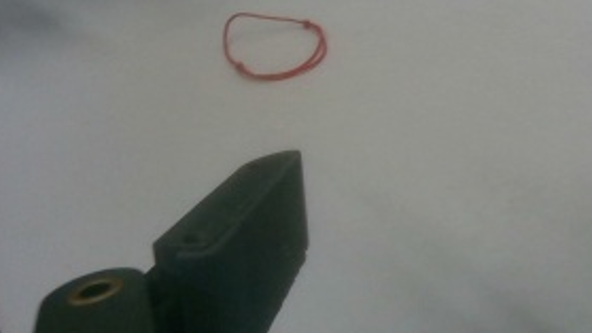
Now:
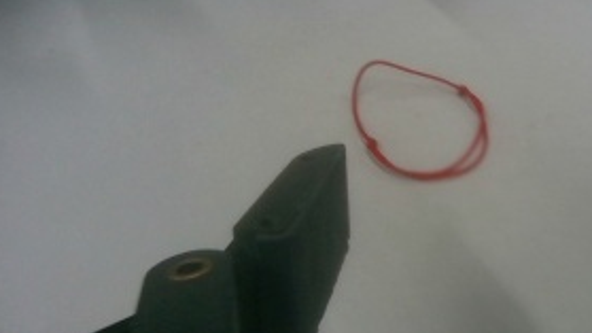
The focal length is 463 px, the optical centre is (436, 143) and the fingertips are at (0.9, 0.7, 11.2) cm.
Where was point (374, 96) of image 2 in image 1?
[241, 42]
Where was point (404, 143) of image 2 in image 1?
[264, 61]
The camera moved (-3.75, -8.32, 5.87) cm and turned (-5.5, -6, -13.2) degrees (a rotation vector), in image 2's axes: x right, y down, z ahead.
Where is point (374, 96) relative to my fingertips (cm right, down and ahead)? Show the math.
In image 1: (241, 42)
Lens distortion: small
With the camera's turn undone = (241, 42) rotated by (5.5, 6, 13.2) degrees = (323, -38)
Disparity in y = -38 - 96 = -134 px
Pixels from centre = -38 - 143 = -181 px
Depth = (focal length * move down - pixels from centre * move ahead) / disparity = (463 * (-8.32) - (-181) * 5.87) / (-134) = (-3852.16 - (-1062.47)) / (-134) = -2789.69 / (-134) = 20.8 cm
Right of the camera = (x - centre x) * depth / focal length = (374 - 436) * 20.8 / 463 = -2.8 cm
Down from the camera = (y - centre y) * depth / focal length = (96 - 143) * 20.8 / 463 = -2.1 cm
Offset = (right, down, depth) - fingertips = (-2.8, -2.1, 20.8) - (0.9, 0.7, 11.2) = (-3.7, -2.8, 9.6) cm
Between the fingers? no
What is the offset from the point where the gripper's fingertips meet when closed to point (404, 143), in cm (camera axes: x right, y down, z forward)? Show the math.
In image 1: (264, 61)
Lens distortion: small
With the camera's turn undone = (264, 61) rotated by (5.5, 6, 13.2) degrees = (341, -14)
Disparity in y = -14 - 143 = -157 px
Pixels from centre = -14 - 143 = -157 px
Depth = (focal length * move down - pixels from centre * move ahead) / disparity = (463 * (-8.32) - (-157) * 5.87) / (-157) = (-3852.16 - (-921.59)) / (-157) = -2930.57 / (-157) = 18.7 cm
Right of the camera = (x - centre x) * depth / focal length = (404 - 436) * 18.7 / 463 = -1.3 cm
Down from the camera = (y - centre y) * depth / focal length = (143 - 143) * 18.7 / 463 = 0.0 cm
Offset = (right, down, depth) - fingertips = (-1.3, 0.0, 18.7) - (0.9, 0.7, 11.2) = (-2.2, -0.7, 7.5) cm
Between the fingers? no
